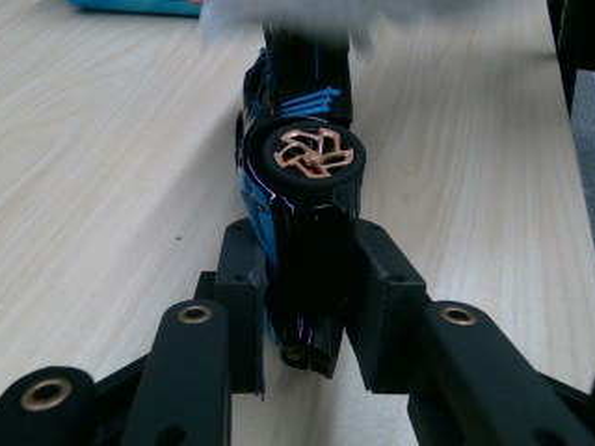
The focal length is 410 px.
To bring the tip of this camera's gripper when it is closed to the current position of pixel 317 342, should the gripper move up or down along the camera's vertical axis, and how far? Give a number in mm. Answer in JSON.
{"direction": "down", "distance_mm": 19}

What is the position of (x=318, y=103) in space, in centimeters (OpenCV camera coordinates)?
(0.5, -3.0, 10.2)

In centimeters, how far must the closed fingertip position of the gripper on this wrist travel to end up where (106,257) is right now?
7.7

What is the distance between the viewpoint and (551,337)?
13.3cm

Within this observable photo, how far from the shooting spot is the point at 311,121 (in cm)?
9.5

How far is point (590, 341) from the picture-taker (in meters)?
0.133

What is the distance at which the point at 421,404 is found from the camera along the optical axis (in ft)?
0.244

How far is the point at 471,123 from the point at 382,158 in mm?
55

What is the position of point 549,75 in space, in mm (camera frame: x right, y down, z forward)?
(140, -83, 236)

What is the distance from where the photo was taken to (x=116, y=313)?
0.130 metres

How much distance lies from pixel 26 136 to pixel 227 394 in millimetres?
189

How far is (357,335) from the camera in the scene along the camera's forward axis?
0.284 feet

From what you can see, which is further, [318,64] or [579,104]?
[579,104]

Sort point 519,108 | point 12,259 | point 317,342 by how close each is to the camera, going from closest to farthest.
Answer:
point 317,342 → point 12,259 → point 519,108

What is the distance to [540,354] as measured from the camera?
0.425 feet

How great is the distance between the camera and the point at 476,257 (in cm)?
15.2

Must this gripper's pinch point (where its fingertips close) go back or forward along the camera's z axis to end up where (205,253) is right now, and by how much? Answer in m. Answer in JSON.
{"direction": "forward", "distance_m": 0.033}

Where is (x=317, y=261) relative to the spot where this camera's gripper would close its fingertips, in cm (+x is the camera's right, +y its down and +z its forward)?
(0.4, 0.1, -2.6)

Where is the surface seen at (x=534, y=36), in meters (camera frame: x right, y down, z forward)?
(0.149, -0.118, 0.266)

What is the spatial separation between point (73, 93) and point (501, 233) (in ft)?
0.713

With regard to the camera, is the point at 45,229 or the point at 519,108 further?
the point at 519,108

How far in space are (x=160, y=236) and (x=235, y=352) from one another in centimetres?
8.8

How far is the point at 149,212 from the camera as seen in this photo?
0.158 meters

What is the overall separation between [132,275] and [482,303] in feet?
0.394

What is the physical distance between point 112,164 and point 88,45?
11.8 centimetres

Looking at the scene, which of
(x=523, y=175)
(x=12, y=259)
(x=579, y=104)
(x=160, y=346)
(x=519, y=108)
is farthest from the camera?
(x=579, y=104)
